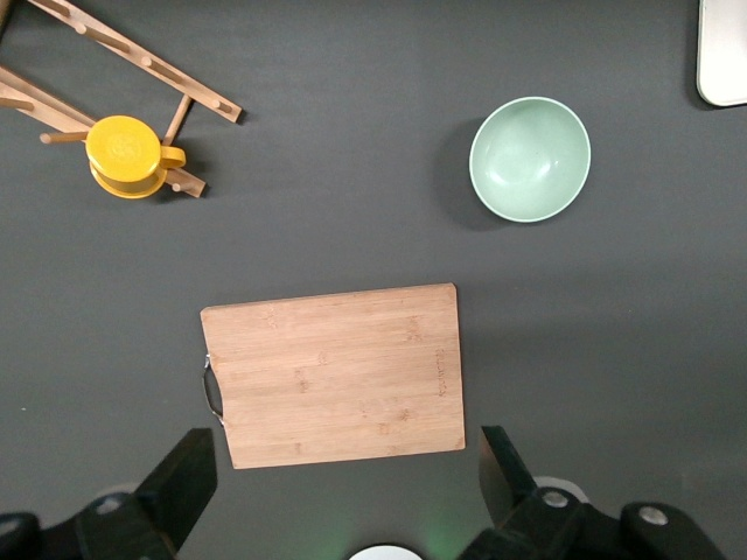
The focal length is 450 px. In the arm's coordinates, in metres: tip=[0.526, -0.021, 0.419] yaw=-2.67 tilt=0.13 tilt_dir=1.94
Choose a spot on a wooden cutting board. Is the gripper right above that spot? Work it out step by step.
Wooden cutting board: at (343, 376)
Spot straight below the gripper: (372, 262)
Gap right in the picture ≈ -0.042 m
Gap up in the picture ≈ -0.150 m
Picture right, in the arm's axes = (cos(yaw), sin(yaw)) = (cos(-2.67), sin(-2.67)) = (-0.891, -0.454)
Picture up, in the arm's axes = (-sin(yaw), cos(yaw)) = (0.454, -0.891)
Move = gap right × picture right + gap up × picture up = -0.042 × (-0.891, -0.454) + (-0.150) × (0.454, -0.891) = (-0.031, 0.153) m
Goal = tip + move = (0.526, -0.021) + (-0.031, 0.153) = (0.495, 0.132) m
Distance to move = √((-0.031)² + 0.153²) = 0.156 m
Lined up (within 0.02 m)? 0.156 ≥ 0.02, so no
